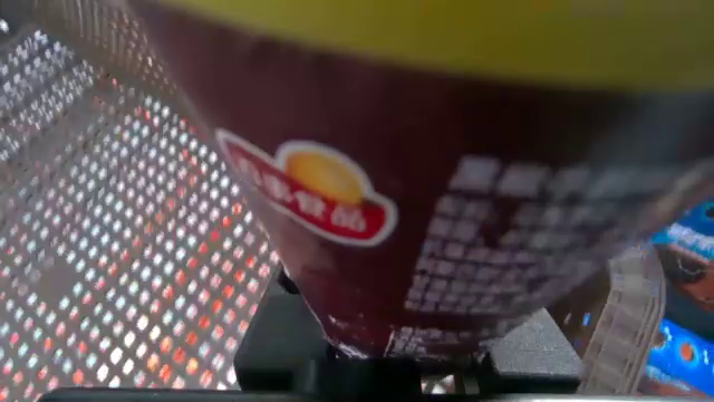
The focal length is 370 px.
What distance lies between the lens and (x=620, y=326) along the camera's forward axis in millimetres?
133

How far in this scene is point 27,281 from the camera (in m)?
0.233

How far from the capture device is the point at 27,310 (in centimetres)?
22.6

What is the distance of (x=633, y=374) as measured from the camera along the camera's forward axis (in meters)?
0.127

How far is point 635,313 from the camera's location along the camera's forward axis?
0.438ft

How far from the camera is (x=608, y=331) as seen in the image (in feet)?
0.439

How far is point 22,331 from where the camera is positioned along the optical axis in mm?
221

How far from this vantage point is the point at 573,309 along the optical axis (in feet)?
0.500

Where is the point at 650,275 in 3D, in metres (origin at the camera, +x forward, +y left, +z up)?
(0.135, -0.111, -0.026)

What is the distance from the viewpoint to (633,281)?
0.137 m

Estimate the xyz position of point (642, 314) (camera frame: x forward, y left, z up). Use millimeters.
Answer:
(133, -106, -40)

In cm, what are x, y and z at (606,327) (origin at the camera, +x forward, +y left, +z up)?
(13.5, -9.3, -4.6)
